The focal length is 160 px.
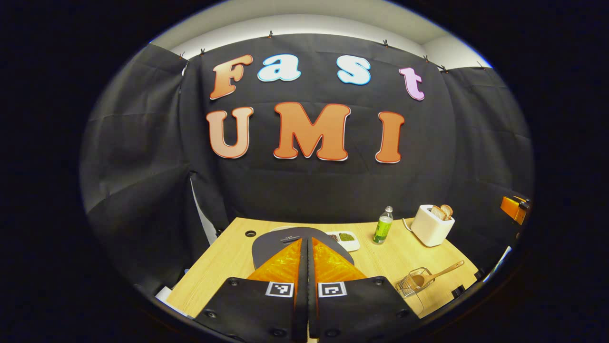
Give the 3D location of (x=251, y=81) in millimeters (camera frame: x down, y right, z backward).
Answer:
(-558, -281, -638)

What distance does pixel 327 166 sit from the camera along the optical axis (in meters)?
0.734

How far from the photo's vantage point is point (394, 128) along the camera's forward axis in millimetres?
657

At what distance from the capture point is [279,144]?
0.719 meters

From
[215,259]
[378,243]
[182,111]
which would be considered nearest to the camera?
[215,259]

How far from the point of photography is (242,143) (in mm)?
737

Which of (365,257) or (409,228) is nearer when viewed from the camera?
(365,257)

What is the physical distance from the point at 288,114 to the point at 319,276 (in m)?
0.718

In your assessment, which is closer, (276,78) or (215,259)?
(215,259)

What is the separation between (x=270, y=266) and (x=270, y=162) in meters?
0.684

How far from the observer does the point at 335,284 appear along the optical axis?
0.069 meters

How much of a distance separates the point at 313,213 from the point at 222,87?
3.207 feet

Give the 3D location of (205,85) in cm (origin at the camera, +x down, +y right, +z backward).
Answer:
(-61.5, -61.6, -64.1)

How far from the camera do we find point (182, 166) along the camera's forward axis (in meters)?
0.746

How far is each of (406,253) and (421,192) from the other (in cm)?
47.8

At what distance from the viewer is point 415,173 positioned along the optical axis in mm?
705

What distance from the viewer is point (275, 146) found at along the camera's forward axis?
0.725 m

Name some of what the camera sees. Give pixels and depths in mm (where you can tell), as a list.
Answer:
- wire chopstick holder (410,285)
- white toaster (432,225)
- wooden table (223,267): 402 mm
- wooden spoon (435,276)
- rice cooker (276,243)
- green bottle (383,225): 521 mm
